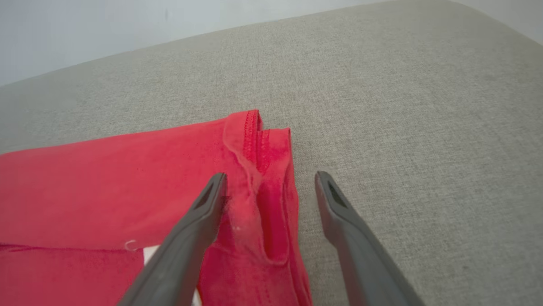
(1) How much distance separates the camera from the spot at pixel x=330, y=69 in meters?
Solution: 0.201m.
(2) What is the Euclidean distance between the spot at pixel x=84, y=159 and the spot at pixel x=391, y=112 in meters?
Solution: 0.228m.
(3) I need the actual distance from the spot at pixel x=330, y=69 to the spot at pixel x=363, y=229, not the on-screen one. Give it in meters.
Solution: 0.163m.
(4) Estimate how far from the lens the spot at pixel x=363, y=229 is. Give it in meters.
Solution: 0.073m.
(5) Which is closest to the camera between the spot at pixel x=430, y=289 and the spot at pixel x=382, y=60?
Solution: The spot at pixel x=430, y=289.
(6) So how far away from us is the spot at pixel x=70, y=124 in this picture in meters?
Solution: 0.209m.
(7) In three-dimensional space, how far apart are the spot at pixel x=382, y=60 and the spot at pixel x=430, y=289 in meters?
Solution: 0.184m.
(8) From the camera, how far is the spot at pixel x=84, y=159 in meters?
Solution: 0.166m.
